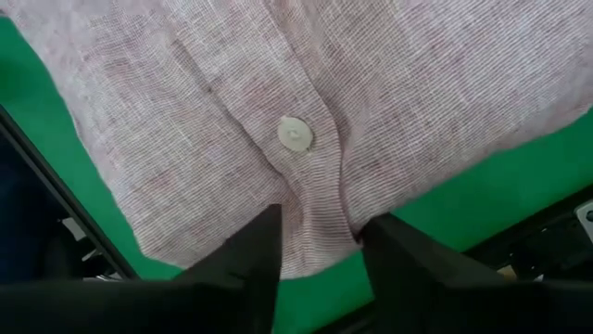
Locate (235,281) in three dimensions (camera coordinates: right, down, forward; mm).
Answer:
(-11, 21, 56)

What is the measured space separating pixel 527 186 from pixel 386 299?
25.9cm

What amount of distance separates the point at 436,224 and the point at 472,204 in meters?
0.037

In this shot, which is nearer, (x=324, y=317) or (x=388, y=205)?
(x=388, y=205)

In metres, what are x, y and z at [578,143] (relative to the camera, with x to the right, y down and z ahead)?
(0.245, -0.021, 0.260)

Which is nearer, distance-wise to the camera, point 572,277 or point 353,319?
point 572,277

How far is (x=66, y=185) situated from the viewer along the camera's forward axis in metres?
0.310

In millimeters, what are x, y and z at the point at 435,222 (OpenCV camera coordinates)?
(131, 51, 286)

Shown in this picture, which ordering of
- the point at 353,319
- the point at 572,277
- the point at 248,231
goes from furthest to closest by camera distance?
the point at 353,319, the point at 572,277, the point at 248,231

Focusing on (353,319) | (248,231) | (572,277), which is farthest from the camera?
(353,319)

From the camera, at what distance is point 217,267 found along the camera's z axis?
6.1cm

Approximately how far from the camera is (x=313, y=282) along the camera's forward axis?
310mm

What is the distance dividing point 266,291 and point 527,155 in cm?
29.1

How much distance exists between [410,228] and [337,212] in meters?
0.023

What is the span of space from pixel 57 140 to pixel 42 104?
3.7cm

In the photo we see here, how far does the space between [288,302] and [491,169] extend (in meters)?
0.237

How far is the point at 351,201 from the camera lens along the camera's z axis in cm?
9.6

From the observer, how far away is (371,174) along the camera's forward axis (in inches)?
3.69

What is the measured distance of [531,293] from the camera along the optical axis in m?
0.041

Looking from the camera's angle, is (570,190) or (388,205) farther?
(570,190)

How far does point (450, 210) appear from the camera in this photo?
282 mm

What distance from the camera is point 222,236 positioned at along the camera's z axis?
0.114 meters

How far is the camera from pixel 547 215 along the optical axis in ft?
0.878
